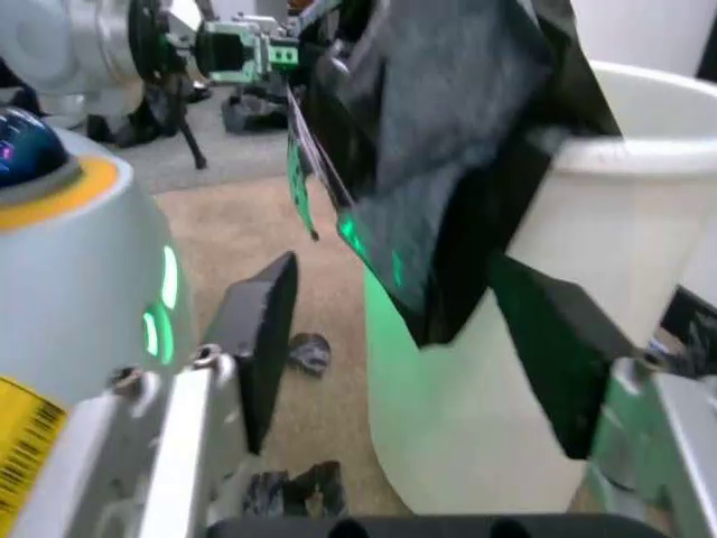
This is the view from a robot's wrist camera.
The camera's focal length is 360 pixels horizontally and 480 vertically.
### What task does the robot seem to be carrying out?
It seems to be putting a piece of black plastic into a bin.

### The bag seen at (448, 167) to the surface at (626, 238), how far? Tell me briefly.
9.5 cm

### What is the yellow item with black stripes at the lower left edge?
A barcode label

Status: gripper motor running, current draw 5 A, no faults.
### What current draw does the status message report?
The reported current draw is 5 A.

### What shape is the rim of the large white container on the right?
Round

